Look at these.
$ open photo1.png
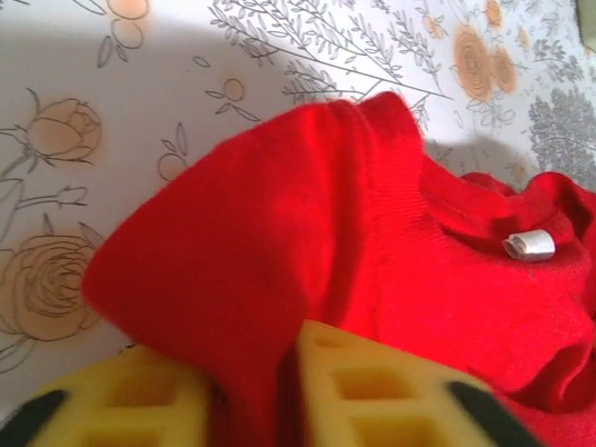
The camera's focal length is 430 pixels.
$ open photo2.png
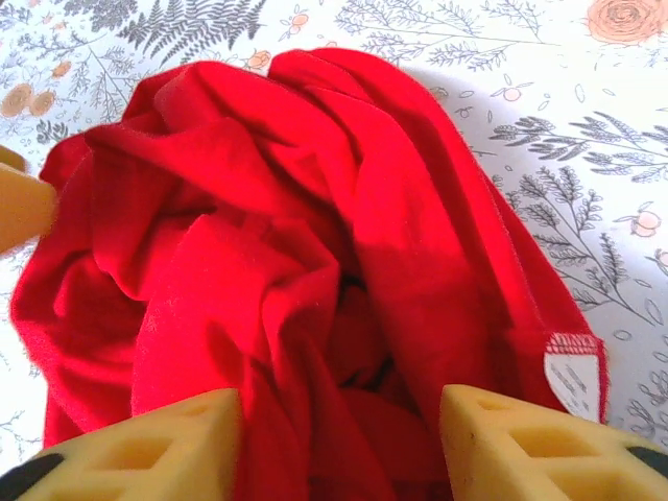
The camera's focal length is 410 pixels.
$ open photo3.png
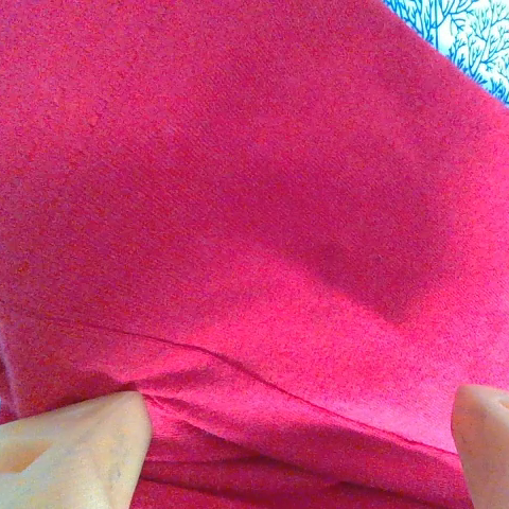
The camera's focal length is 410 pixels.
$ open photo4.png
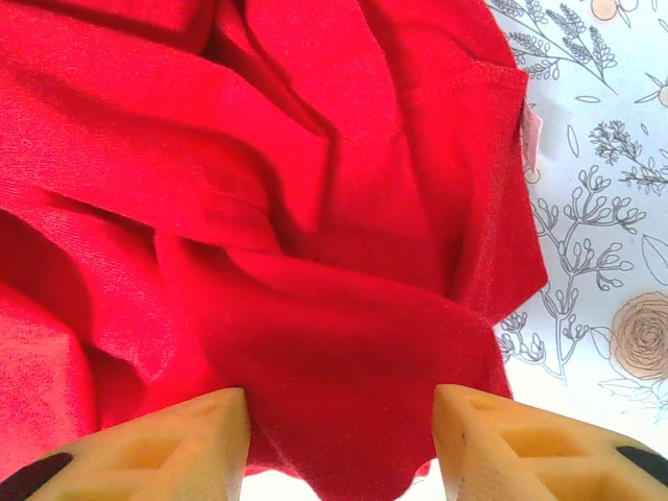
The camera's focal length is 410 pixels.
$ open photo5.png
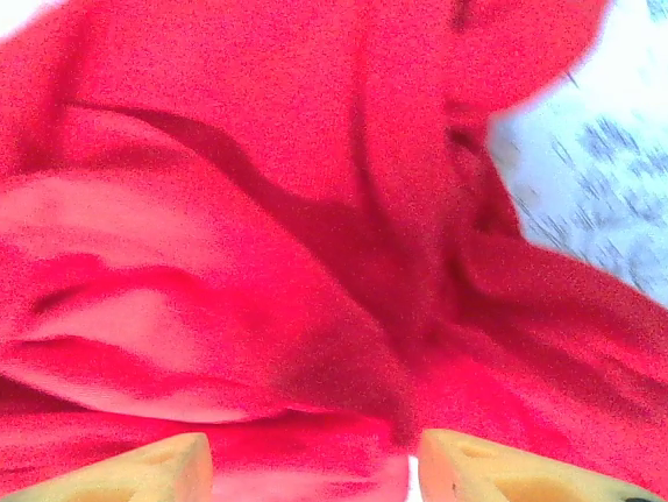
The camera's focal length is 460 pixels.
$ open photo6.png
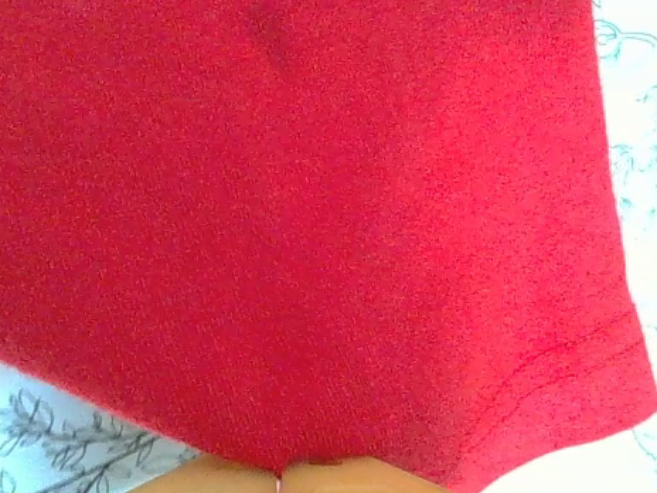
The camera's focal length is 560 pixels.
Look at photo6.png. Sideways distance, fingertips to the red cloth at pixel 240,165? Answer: 0.6 centimetres left
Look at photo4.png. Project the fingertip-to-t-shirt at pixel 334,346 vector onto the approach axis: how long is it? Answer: roughly 1.2 centimetres
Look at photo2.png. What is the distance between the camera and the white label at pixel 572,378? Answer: roughly 11.4 centimetres
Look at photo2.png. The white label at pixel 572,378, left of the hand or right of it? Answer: right
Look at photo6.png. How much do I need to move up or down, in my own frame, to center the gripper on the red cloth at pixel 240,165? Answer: 4.4 centimetres up
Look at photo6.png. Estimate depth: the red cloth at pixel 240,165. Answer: roughly 9.6 centimetres
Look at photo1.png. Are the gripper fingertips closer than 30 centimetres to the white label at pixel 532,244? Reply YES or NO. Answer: YES
